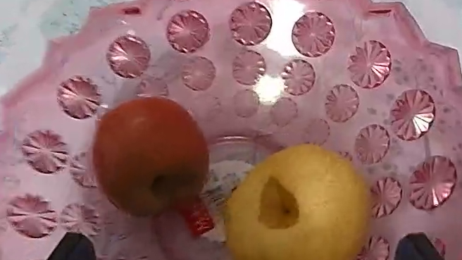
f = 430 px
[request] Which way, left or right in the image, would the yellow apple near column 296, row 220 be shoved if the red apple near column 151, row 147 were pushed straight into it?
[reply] Right
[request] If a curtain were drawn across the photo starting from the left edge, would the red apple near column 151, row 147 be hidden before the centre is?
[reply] Yes
